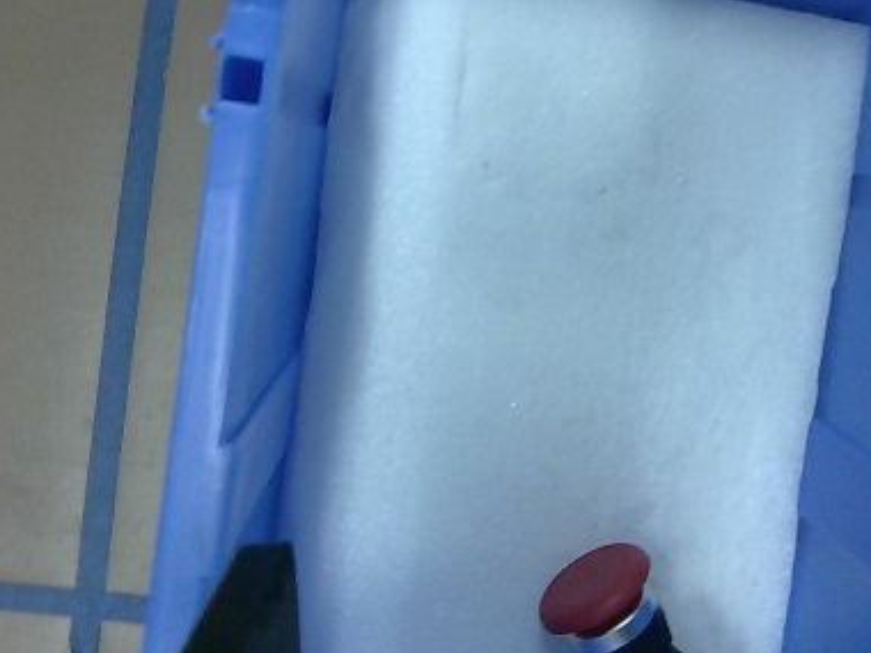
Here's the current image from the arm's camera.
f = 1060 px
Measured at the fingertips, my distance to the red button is 6.7 inches.
